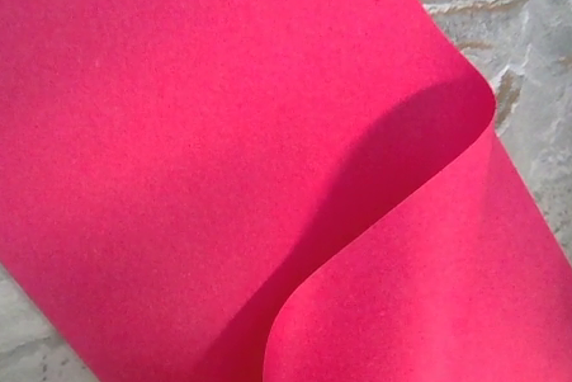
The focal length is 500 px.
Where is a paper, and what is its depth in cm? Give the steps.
Pixel: (209, 158)
Edge pixels: (86, 361), (454, 49)
Span in pixels = sqrt((454 - 86)**2 + (361 - 49)**2) = 482 px
Actual span ~ 9.5 cm
Depth = focal length * actual span / span in pixels = 500 * 9.5 / 482 = 9.9 cm
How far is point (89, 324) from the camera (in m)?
0.087
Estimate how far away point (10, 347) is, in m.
0.085
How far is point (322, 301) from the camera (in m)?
0.097
